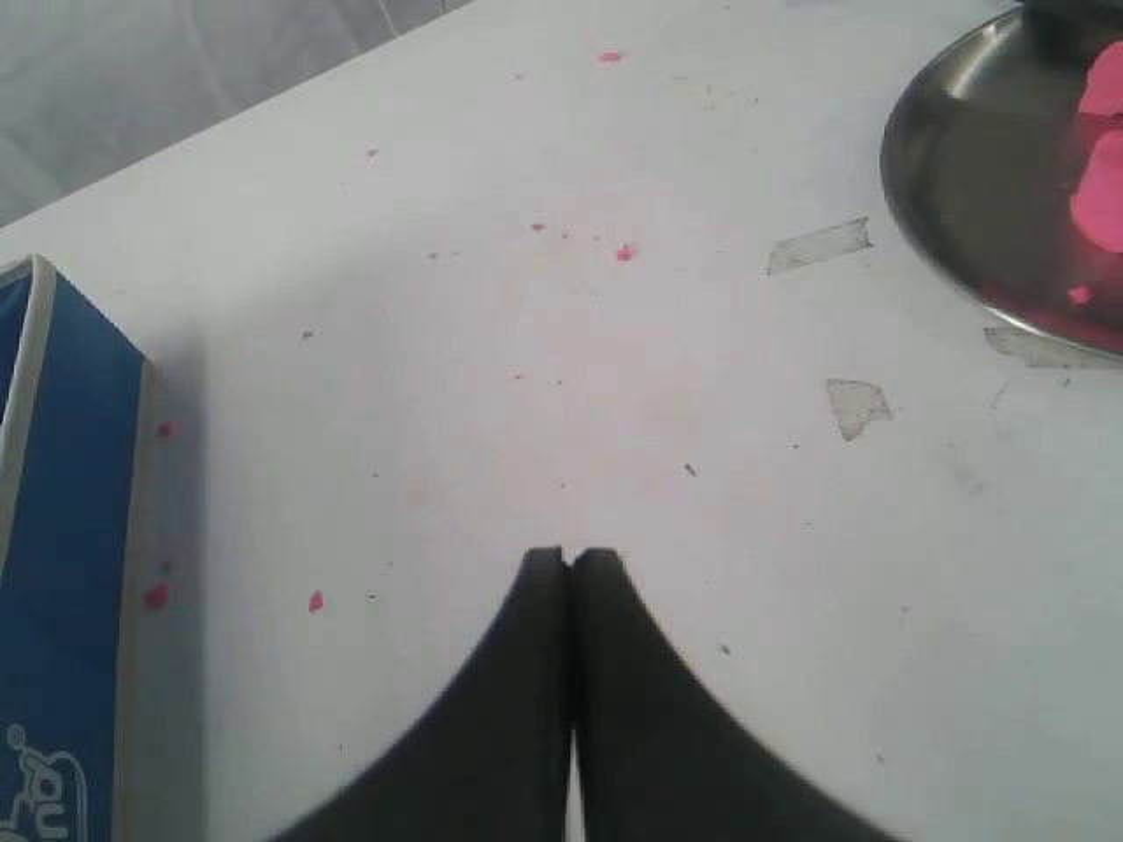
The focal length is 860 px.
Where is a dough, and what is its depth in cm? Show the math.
Pixel: (1097, 202)
Edges: (1096, 144), (1096, 242)
Apparent size = 242 - 144 = 98 px
True size ~ 4.2 cm
Distance = focal length * true size / apparent size = 860 * 4.2 / 98 = 36.9 cm
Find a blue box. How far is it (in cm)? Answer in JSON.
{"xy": [72, 372], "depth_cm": 39.6}
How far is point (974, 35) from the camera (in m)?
0.452
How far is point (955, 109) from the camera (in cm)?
43.9
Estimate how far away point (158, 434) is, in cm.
44.6
